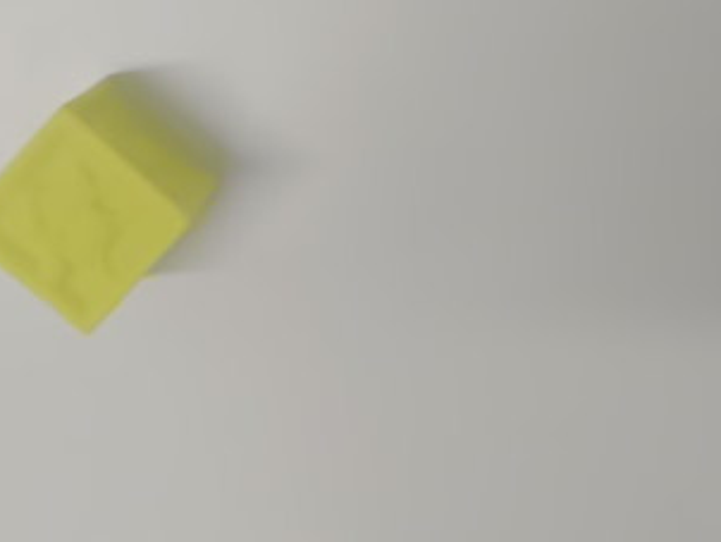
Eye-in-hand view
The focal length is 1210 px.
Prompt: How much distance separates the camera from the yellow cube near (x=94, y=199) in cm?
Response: ~38.0 centimetres

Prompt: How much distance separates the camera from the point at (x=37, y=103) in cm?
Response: ~42.3 centimetres

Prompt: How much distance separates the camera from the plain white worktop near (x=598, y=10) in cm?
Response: ~40.3 centimetres

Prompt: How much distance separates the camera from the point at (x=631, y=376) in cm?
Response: ~44.6 centimetres

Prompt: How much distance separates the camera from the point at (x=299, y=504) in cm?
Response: ~47.1 centimetres

